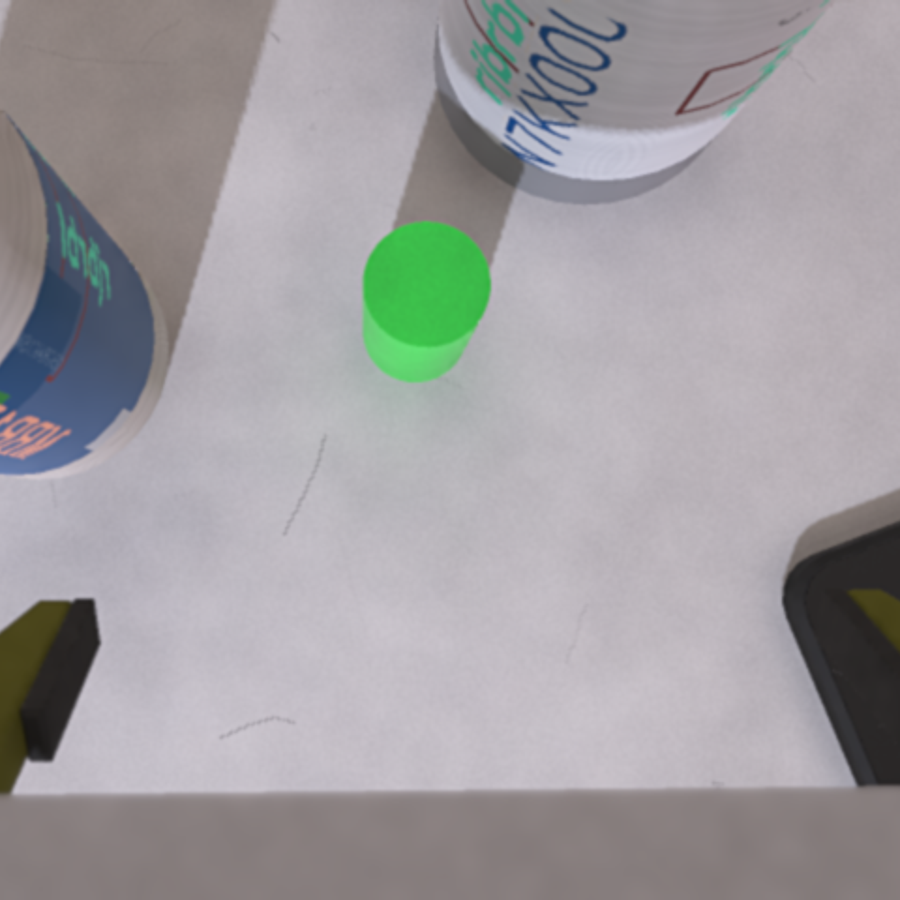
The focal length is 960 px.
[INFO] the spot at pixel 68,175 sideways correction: left 7.5 centimetres
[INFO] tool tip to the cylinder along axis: 8.3 centimetres
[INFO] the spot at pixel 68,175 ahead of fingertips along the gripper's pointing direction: 13.7 centimetres
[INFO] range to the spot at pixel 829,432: 20.7 centimetres
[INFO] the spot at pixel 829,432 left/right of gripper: right
